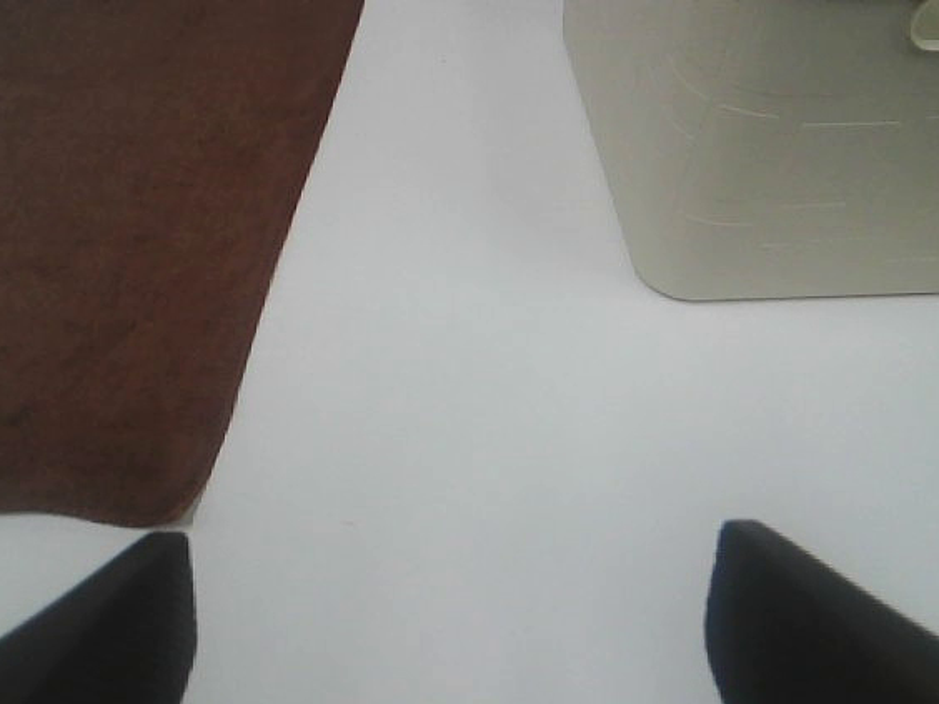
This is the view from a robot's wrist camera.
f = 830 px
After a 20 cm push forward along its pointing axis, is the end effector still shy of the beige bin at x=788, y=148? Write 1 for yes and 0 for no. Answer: 1
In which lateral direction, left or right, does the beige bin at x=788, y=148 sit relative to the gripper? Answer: right
